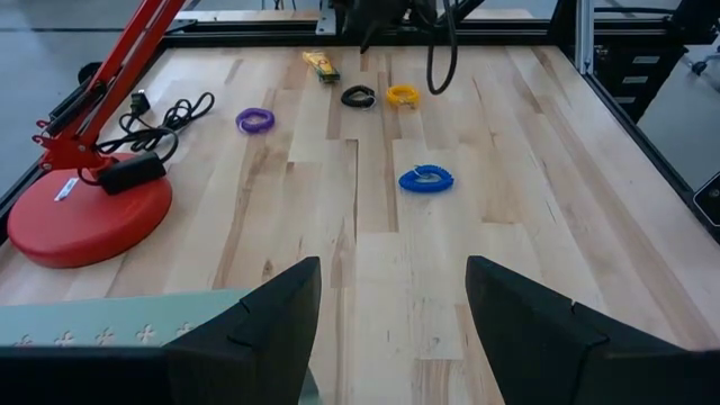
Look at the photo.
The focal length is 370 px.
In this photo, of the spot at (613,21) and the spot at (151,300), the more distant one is the spot at (613,21).
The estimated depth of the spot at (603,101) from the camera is 21 inches.
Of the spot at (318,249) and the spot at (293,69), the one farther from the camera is the spot at (293,69).
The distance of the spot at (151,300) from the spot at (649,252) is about 17 inches.
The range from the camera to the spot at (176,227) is 15 inches.
